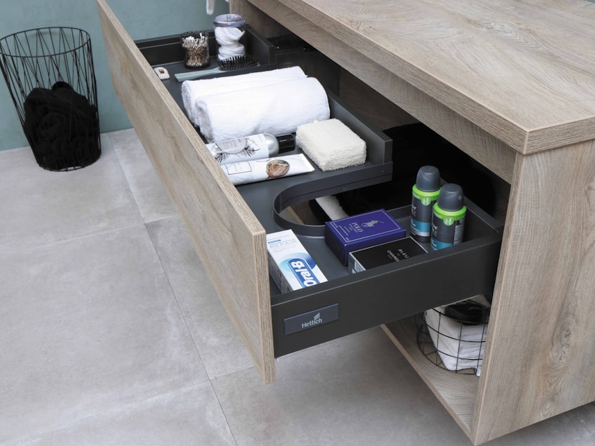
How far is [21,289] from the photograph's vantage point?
1.70 meters

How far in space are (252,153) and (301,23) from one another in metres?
0.36

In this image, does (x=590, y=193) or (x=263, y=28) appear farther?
(x=263, y=28)

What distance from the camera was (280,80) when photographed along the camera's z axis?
129cm

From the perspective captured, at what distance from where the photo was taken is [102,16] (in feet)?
5.12

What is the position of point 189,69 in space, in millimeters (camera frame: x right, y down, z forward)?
(-257, -364, 1541)

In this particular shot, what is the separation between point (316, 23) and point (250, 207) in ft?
1.23

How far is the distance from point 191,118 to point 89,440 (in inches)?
25.9

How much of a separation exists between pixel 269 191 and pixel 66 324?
30.7 inches

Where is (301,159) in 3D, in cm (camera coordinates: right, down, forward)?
(1, -11, 112)

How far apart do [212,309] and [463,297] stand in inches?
33.6

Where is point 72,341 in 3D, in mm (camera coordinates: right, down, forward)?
(-525, 277, 1522)

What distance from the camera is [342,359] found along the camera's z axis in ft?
4.73

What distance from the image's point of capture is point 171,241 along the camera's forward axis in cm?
187

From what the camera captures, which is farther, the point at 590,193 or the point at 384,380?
the point at 384,380

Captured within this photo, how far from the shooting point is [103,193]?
6.99 ft

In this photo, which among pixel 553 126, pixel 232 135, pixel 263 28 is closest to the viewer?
pixel 553 126

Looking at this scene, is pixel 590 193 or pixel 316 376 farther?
pixel 316 376

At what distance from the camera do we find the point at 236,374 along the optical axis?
1.43 meters

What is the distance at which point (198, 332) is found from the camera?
1.54 meters

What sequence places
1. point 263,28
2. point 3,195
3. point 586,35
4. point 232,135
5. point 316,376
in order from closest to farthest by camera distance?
point 586,35, point 232,135, point 316,376, point 263,28, point 3,195

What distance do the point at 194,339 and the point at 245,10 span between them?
86cm

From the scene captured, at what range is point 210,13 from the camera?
2.06m
